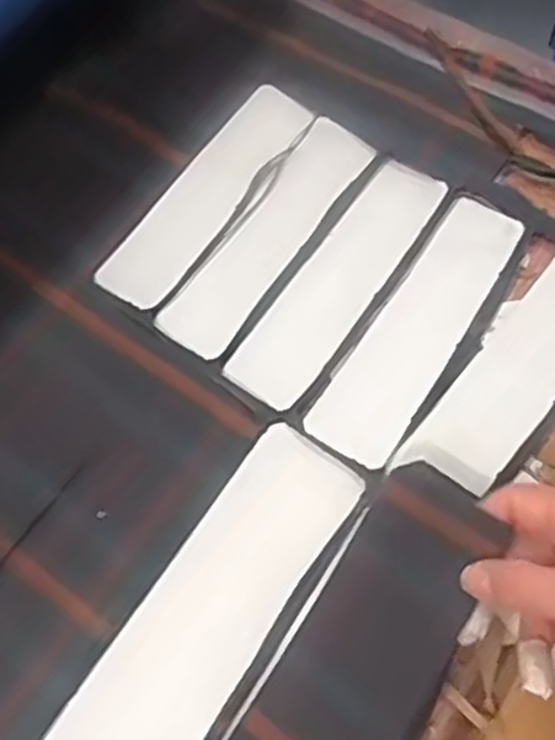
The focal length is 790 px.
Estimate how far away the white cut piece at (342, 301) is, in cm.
53.0
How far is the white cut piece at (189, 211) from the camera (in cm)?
56.8
